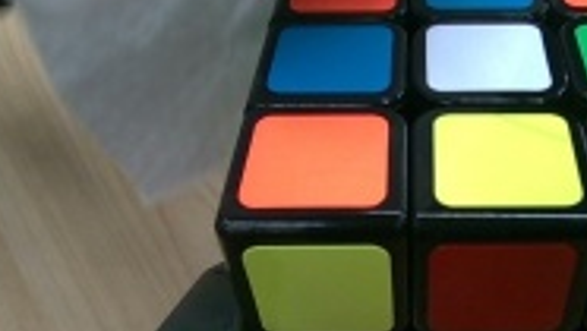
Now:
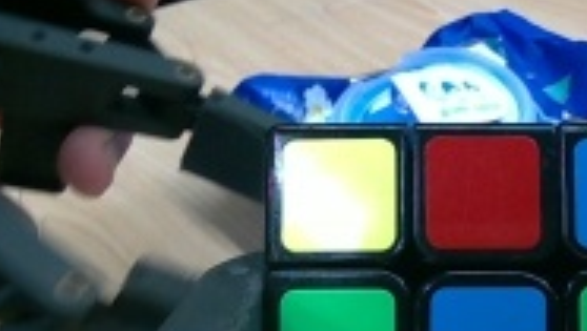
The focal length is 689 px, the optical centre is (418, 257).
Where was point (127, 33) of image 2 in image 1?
out of view
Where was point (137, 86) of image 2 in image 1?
moved
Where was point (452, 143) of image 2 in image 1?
moved
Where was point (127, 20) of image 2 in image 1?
out of view
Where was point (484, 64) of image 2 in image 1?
out of view
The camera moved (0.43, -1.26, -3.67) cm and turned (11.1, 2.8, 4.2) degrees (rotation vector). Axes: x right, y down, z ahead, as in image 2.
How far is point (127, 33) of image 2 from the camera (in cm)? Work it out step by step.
Same point in image 1: out of view, so can't triangulate
Depth by eye ≈ 17.6 cm
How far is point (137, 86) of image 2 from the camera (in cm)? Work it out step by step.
Same point in image 1: it moved, so can't triangulate
Depth by eye ≈ 16.5 cm
